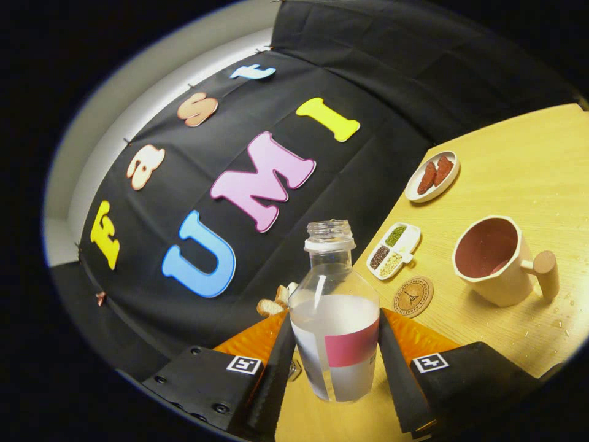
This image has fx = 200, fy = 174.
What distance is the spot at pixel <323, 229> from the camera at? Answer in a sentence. The estimated depth of the spot at pixel <323, 229> from the camera is 11.7 cm.
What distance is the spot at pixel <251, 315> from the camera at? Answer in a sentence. The estimated depth of the spot at pixel <251, 315> from the camera is 69.7 cm.
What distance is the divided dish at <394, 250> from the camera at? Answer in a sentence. The estimated depth of the divided dish at <394, 250> from the camera is 45.8 cm.
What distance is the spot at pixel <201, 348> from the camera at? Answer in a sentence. The estimated depth of the spot at pixel <201, 348> from the camera is 7.3 cm.
